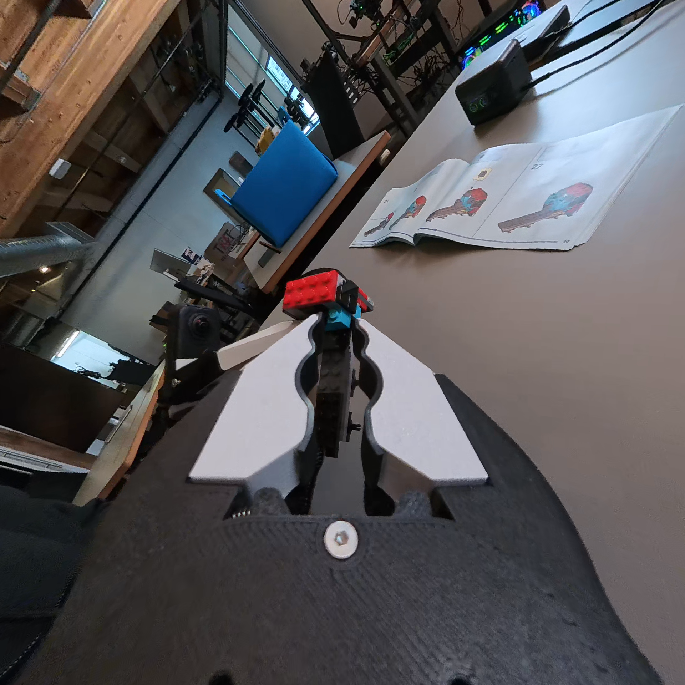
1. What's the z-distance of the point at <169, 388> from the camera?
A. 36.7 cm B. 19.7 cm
B. 19.7 cm
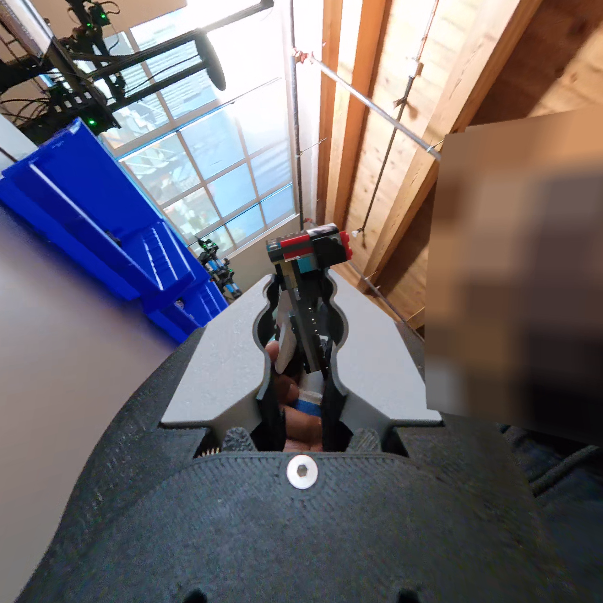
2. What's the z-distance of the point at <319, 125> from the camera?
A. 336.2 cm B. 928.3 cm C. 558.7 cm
A. 336.2 cm
